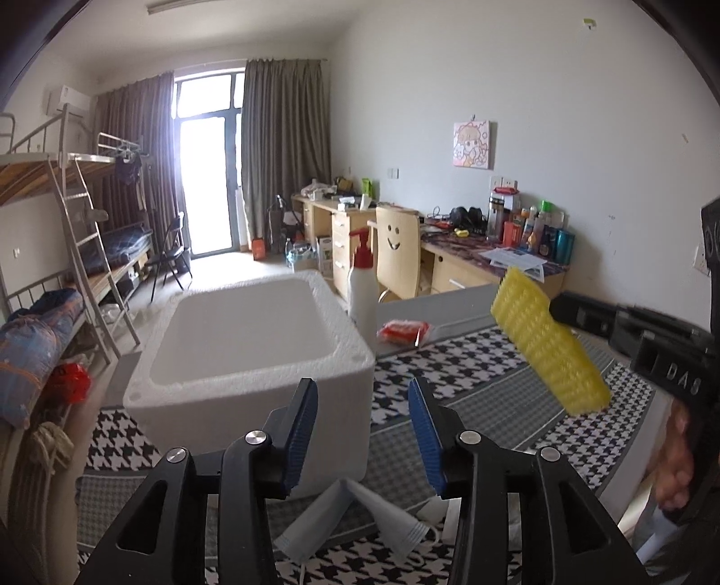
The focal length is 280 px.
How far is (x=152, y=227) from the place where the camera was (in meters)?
2.59

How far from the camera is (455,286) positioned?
1.00m

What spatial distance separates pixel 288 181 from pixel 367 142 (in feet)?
4.40

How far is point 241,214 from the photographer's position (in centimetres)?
329.1

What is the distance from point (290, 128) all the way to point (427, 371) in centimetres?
368.0

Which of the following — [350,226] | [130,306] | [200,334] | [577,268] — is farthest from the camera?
[130,306]

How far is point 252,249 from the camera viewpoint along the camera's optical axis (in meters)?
3.14

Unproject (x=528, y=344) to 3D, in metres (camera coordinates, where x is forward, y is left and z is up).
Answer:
(0.165, -0.113, -0.021)

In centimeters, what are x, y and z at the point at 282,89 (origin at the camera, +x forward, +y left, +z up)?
(259.9, 102.3, 288.8)

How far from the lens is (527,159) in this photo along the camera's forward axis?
1.04m

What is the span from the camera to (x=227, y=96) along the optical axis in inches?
96.97

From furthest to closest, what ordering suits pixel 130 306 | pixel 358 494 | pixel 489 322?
pixel 130 306, pixel 489 322, pixel 358 494

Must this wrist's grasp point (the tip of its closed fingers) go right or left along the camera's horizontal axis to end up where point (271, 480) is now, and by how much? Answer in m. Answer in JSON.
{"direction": "left", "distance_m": 0.024}

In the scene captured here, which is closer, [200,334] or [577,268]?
[200,334]

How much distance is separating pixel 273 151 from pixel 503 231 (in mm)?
3054

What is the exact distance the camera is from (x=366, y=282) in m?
0.36

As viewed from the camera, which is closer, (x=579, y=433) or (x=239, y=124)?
(x=579, y=433)

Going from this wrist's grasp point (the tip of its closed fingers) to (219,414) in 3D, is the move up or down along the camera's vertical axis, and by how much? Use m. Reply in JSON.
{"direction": "down", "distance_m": 0.025}

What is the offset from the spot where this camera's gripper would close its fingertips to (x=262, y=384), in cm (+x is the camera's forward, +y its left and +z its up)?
(2.0, 5.8, -0.6)

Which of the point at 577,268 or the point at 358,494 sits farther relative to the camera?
the point at 577,268

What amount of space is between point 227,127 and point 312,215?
1.95 metres

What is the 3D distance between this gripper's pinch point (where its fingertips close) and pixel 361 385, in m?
0.04

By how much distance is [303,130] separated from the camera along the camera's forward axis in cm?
301.3

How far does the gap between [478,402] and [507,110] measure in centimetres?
149.7

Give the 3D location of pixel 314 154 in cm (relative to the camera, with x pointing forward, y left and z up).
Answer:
(321.3, 62.9, 212.0)

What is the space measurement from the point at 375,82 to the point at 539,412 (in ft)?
9.39

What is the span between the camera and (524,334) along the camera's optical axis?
0.542 ft
